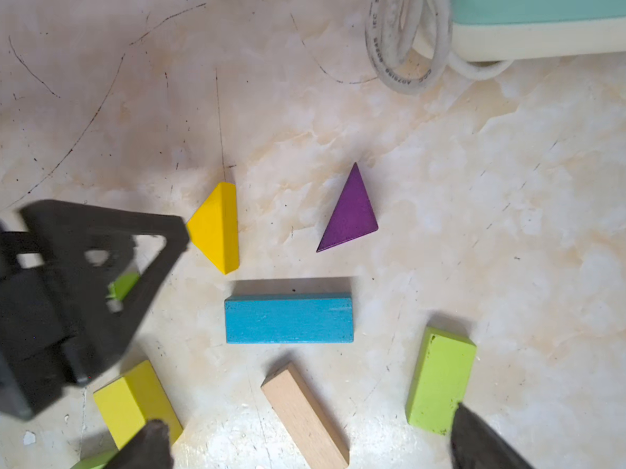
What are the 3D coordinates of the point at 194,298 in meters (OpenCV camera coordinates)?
(-0.090, 0.045, 0.270)

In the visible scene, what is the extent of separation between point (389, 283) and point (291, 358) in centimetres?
8.9

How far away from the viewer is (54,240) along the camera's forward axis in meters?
0.134

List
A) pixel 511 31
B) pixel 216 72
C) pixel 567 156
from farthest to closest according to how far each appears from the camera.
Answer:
pixel 216 72 > pixel 567 156 > pixel 511 31

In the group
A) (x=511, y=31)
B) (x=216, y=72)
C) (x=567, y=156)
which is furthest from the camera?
(x=216, y=72)

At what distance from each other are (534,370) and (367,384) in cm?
11.2

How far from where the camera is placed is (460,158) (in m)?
0.240

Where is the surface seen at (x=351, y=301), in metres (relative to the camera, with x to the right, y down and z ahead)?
(0.026, 0.042, 0.239)

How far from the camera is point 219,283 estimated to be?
0.874 feet

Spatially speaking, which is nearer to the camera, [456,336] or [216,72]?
[456,336]

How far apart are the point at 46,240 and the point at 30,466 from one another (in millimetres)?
277

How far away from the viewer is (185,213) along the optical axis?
26.8 cm

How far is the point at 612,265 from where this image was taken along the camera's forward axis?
23.0 cm

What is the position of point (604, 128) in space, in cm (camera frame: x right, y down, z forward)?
(18.7, -6.3, 22.8)

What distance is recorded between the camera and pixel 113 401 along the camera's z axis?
0.817 ft

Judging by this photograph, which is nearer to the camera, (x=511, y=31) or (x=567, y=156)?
(x=511, y=31)

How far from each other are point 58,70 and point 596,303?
1.380ft

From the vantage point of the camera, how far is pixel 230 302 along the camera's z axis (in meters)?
0.250

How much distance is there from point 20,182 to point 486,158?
356mm

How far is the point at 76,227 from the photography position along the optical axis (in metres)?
0.144

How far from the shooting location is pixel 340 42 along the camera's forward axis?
0.814ft

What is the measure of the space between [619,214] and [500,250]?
0.075 m

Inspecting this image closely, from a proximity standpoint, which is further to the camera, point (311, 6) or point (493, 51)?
point (311, 6)
